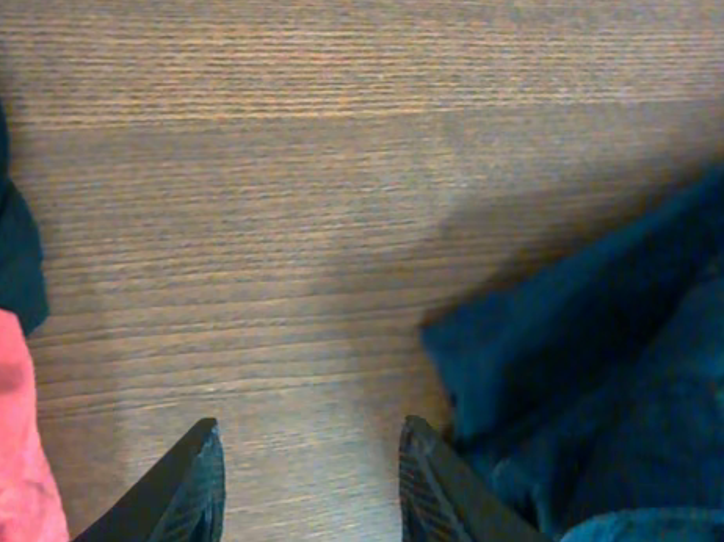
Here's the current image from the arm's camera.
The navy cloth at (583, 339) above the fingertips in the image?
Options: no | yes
yes
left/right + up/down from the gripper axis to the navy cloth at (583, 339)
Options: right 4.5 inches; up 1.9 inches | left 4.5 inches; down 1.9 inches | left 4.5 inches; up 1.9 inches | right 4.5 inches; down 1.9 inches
right 4.5 inches; down 1.9 inches
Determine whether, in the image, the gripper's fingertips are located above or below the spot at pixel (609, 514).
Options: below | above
above
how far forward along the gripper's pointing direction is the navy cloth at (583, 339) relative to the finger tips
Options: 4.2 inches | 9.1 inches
4.2 inches
